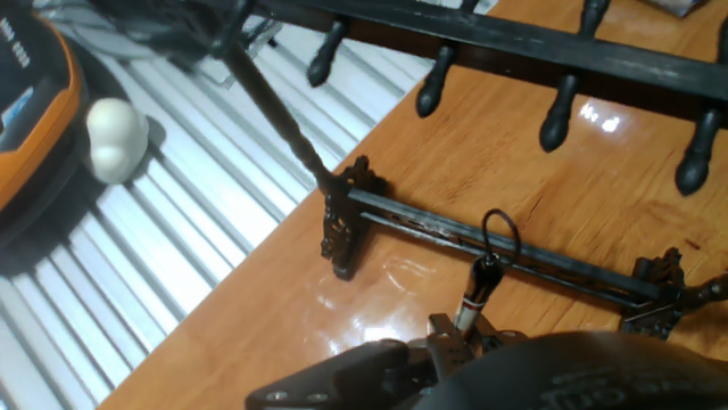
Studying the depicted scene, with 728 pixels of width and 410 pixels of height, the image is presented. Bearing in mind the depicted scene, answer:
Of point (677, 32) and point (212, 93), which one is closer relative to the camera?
point (677, 32)

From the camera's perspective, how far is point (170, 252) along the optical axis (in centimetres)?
53.0

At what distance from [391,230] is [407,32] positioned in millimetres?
348

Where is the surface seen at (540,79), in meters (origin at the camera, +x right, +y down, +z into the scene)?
(0.048, -0.036, 0.146)

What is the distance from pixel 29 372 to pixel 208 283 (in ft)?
0.673

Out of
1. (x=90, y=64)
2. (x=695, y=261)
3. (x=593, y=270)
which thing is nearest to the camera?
(x=593, y=270)

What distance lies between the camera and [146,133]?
1.805 feet

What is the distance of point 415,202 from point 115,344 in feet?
1.074

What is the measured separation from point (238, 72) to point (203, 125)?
36.4cm

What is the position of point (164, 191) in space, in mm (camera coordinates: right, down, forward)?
(-222, -16, 553)

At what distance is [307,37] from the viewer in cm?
58.5

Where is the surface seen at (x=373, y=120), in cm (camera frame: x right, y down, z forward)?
(0.2, -9.1, 53.7)

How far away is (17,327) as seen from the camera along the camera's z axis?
537mm

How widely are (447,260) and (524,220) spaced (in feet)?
0.261

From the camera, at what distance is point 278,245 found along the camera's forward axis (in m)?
0.508

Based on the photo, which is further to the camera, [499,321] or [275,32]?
[275,32]

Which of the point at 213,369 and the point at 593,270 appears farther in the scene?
the point at 213,369

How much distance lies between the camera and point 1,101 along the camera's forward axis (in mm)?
476

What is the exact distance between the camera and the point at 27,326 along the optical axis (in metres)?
0.535

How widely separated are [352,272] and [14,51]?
1.331 feet

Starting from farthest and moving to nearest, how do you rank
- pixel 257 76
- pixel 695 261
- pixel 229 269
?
pixel 229 269, pixel 695 261, pixel 257 76

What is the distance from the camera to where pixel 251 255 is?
1.671 ft

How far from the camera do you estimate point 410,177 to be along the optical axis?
0.504 metres
